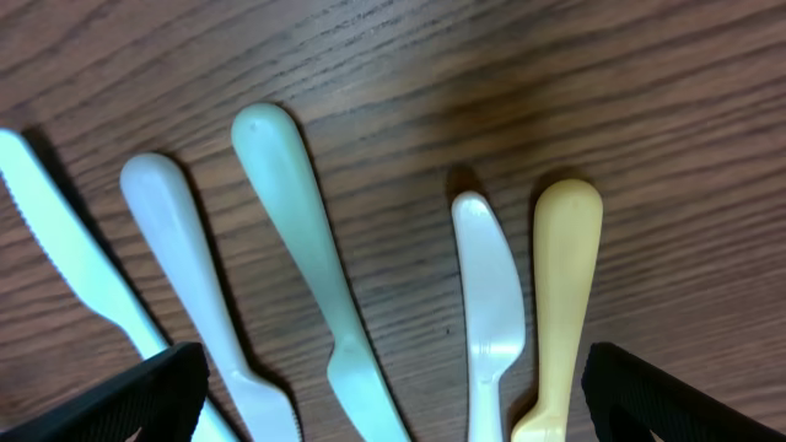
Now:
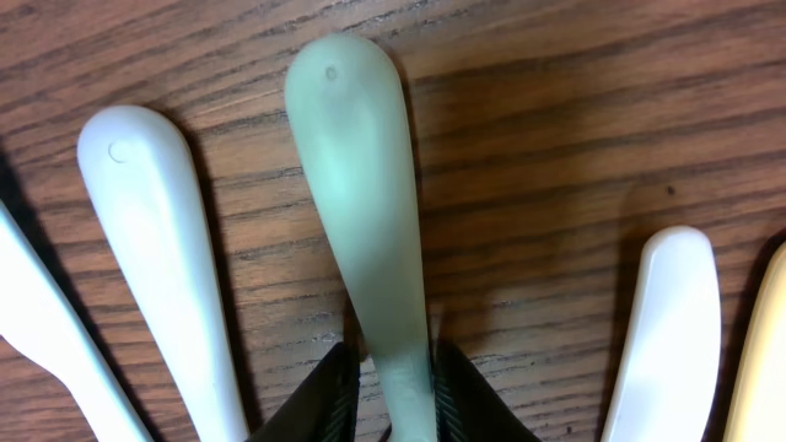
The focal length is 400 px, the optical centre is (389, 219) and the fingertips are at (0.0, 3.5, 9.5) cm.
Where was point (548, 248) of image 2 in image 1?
[405, 213]
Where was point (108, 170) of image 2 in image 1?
[139, 192]
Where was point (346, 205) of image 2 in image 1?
[278, 201]
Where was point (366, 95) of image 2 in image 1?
[277, 136]
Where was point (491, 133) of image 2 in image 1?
[357, 147]
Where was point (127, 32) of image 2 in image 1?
[140, 111]
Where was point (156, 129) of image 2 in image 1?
[164, 166]
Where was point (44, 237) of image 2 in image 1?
[103, 236]
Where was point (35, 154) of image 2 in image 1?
[93, 185]
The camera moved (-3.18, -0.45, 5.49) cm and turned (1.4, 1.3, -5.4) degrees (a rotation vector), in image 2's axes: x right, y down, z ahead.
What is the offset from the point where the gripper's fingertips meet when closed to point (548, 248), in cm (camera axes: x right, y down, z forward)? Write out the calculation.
Match in image 1: (405, 213)
Lens distortion: small
Without the rotation = (405, 213) rotated by (-1.4, -1.3, 5.4) degrees = (396, 224)
Parallax in x = 396 - 548 = -152 px
Pixels from centre = 396 - 389 = 7 px
Depth = (focal length * move right - pixels from centre * move ahead) / parallax = (400 * (-3.18) - 7 * 5.49) / (-152) = (-1272 - 38.43) / (-152) = -1310.43 / (-152) = 8.6 cm
Right of the camera = (x - centre x) * depth / focal length = (548 - 389) * 8.6 / 400 = 3.4 cm
Down from the camera = (y - centre y) * depth / focal length = (248 - 219) * 8.6 / 400 = 0.6 cm
From the fingertips = (right, down, depth) - fingertips = (3.4, 0.6, 8.6) - (0.0, 3.5, 9.5) = (3.4, -2.9, -0.9) cm
Between the fingers? no
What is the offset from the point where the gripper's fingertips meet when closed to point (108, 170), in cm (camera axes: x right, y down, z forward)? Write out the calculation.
Match in image 1: (139, 192)
Lens distortion: small, but the shift is too small to rely on once the turn is undone
Depth by eye: about 7.6 cm
Right of the camera = (x - centre x) * depth / focal length = (108 - 389) * 7.6 / 400 = -5.3 cm
Down from the camera = (y - centre y) * depth / focal length = (170 - 219) * 7.6 / 400 = -0.9 cm
From the fingertips = (right, down, depth) - fingertips = (-5.3, -0.9, 7.6) - (0.0, 3.5, 9.5) = (-5.3, -4.4, -1.9) cm
Between the fingers? no
